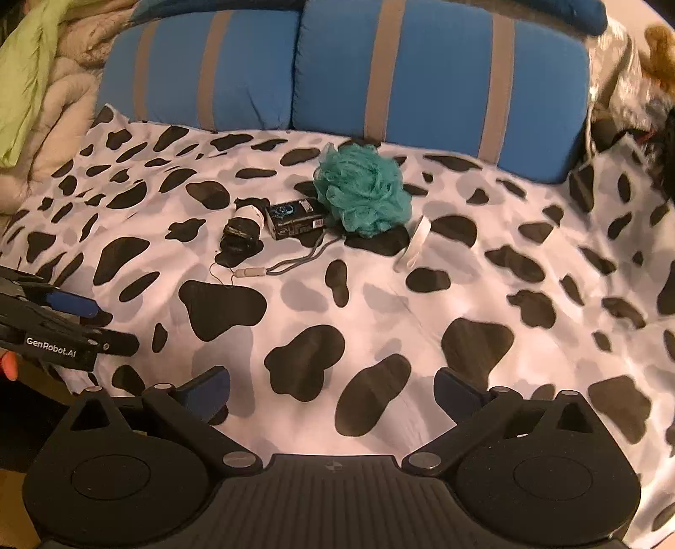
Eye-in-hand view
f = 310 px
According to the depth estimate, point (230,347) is 11.2 in from the camera.
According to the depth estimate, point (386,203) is 13.9 in from the camera.
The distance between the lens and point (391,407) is 9.7 in.
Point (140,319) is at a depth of 11.9 in.
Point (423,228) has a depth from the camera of 14.7 in.
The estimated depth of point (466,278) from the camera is 12.7 in.
